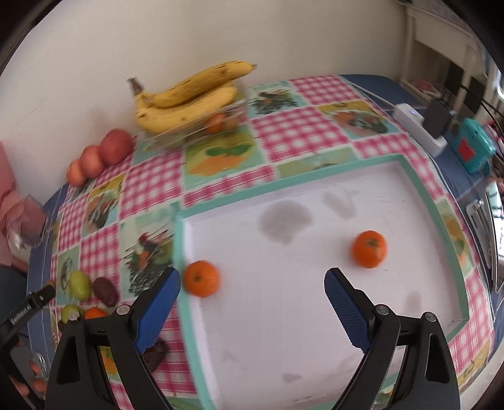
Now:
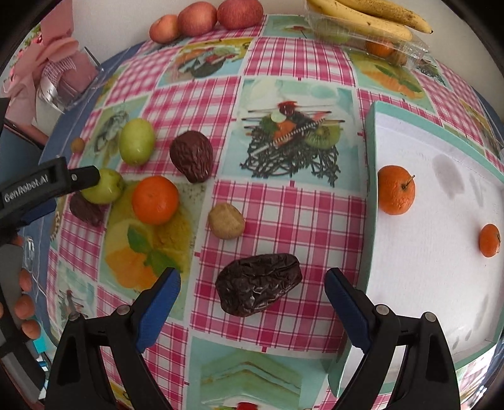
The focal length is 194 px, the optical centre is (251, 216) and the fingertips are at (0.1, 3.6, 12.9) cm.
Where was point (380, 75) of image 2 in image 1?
[206, 162]
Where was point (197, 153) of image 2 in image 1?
[103, 292]
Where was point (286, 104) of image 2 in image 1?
[142, 237]
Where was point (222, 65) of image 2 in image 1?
[109, 212]
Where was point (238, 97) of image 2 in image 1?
[119, 241]
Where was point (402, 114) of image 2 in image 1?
[206, 205]
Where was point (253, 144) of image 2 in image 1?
[131, 274]
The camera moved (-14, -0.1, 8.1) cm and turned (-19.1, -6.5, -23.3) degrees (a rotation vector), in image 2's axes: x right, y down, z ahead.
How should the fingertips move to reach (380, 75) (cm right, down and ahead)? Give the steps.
In image 1: (206, 162)
Lens distortion: too large to triangulate
Depth by eye ≈ 14.6 cm
Right of the camera ≈ 15.6 cm
Down from the camera ≈ -17.1 cm
From the fingertips = (right, down, depth) − fingertips = (15.6, -17.1, 14.6) − (0.1, 3.6, 12.9) = (15.5, -20.7, 1.7) cm
Is that point where the fingertips would close? no
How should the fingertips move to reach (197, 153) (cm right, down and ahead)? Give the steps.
In image 1: (103, 292)
Lens distortion: too large to triangulate
Depth by eye ≈ 13.3 cm
Right of the camera ≈ -4.0 cm
Down from the camera ≈ -4.6 cm
From the fingertips = (right, down, depth) − fingertips = (-4.0, -4.6, 13.3) − (0.1, 3.6, 12.9) = (-4.1, -8.2, 0.4) cm
Is that point where the fingertips would close? no
